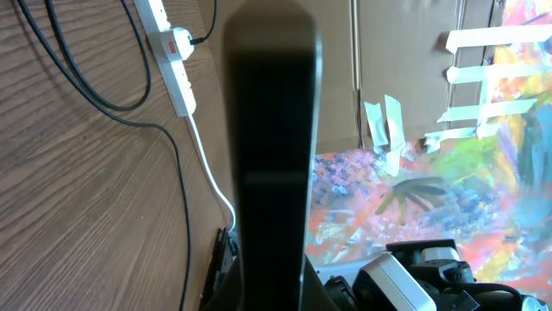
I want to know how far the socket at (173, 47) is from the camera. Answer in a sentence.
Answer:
By my estimate, the socket at (173, 47) is 45.0 cm from the camera.
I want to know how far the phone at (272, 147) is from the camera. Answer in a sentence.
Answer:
By my estimate, the phone at (272, 147) is 4.9 cm from the camera.
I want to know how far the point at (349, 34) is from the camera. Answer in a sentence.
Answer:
By my estimate, the point at (349, 34) is 84.9 cm from the camera.
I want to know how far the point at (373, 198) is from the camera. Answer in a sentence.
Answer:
By my estimate, the point at (373, 198) is 117.3 cm from the camera.
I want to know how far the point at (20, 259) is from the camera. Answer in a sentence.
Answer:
By my estimate, the point at (20, 259) is 20.7 cm from the camera.
